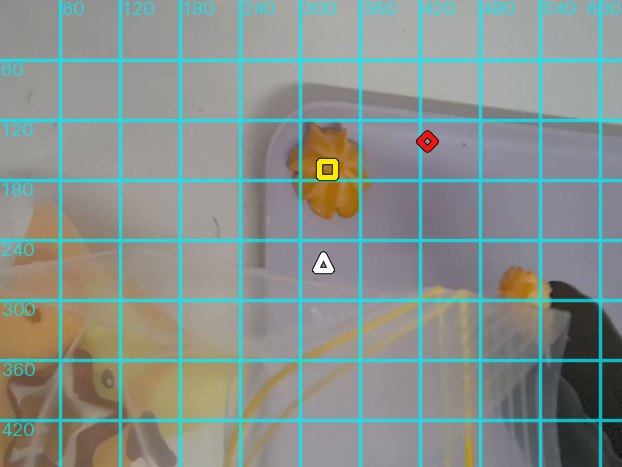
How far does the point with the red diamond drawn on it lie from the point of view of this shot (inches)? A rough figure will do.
13
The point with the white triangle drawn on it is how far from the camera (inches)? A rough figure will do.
11
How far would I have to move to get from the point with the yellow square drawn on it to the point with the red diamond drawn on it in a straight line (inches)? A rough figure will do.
3
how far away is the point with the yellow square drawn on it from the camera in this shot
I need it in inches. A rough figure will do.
11
